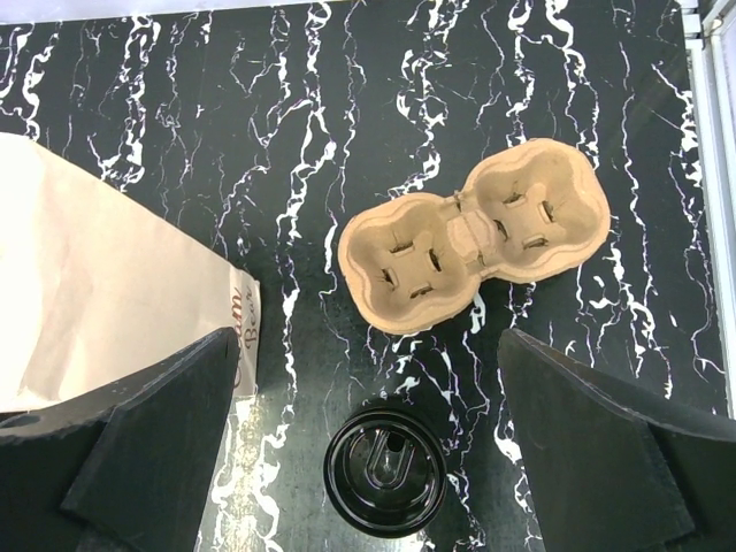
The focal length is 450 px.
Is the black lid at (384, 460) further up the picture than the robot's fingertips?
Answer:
No
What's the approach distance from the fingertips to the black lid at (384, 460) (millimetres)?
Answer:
32
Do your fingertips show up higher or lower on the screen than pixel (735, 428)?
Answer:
Higher
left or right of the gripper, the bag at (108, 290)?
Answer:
left
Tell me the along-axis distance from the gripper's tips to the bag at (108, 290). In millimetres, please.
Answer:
67
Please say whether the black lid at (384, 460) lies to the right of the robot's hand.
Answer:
Yes
